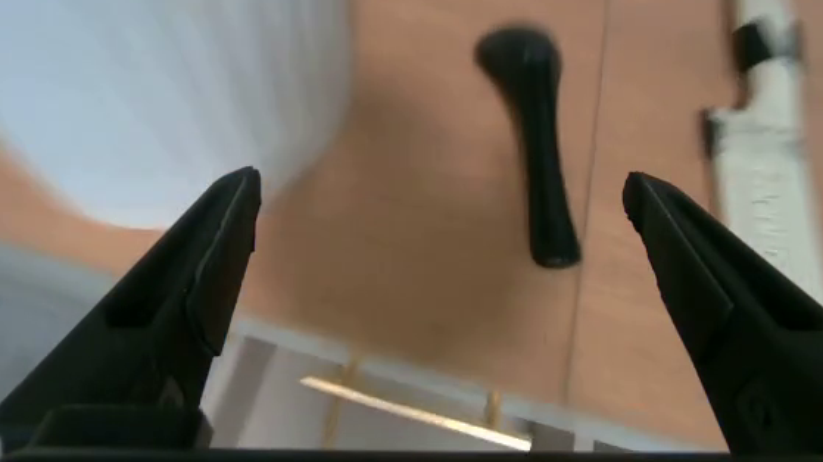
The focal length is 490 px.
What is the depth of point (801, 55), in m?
0.292
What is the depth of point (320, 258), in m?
0.199
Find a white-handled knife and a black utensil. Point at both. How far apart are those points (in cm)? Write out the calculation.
White-handled knife: at (773, 184), depth: about 22.6 cm
Black utensil: at (533, 139), depth: about 22.3 cm
Difference in the image plane: about 11.5 cm
Depth difference = 22.6 - 22.3 = 0.3 cm
Straight-line distance = sqrt(difference in the image plane^2 + depth difference^2) = sqrt(11.5^2 + 0.3^2) = 11.5 cm
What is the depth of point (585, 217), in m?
0.221
